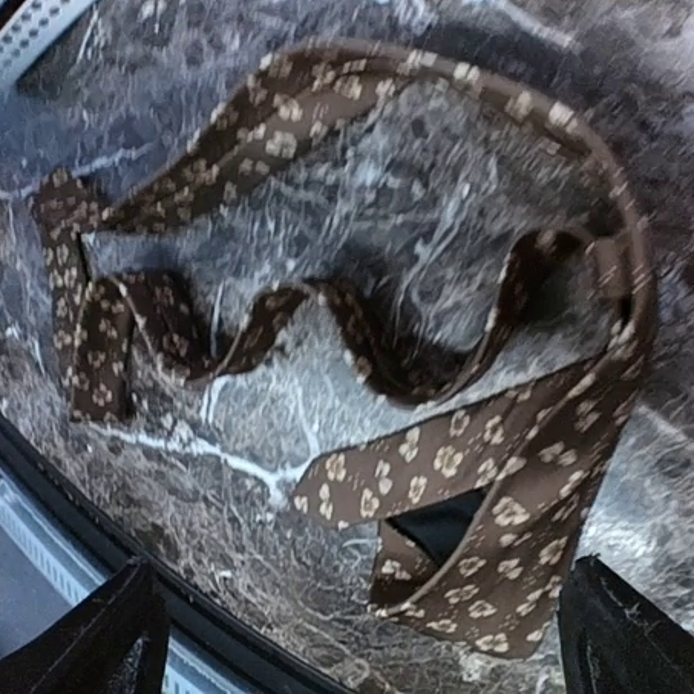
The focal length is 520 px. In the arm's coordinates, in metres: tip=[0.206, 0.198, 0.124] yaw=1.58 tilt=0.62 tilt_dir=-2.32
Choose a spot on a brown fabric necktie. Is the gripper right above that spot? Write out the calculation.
Brown fabric necktie: at (472, 468)
Where the gripper would land: (490, 464)
Error right in the image ≈ -0.007 m
Error up in the image ≈ -0.002 m
Image right, in the arm's axes = (cos(yaw), sin(yaw)) = (cos(1.58), sin(1.58)) = (-0.009, 1.000)
Image up, in the arm's axes = (-sin(yaw), cos(yaw)) = (-1.000, -0.009)
Move = error right * image right + error up * image up = -0.007 * (-0.009, 1.000) + (-0.002) * (-1.000, -0.009) = (0.002, -0.007) m
Target = tip + move = (0.206, 0.198) + (0.002, -0.007) = (0.208, 0.191) m
Length of the move = sqrt(0.002^2 + (-0.007)^2) = 0.007 m
Lined up (within 0.02 m)? 0.007 < 0.02, so yes
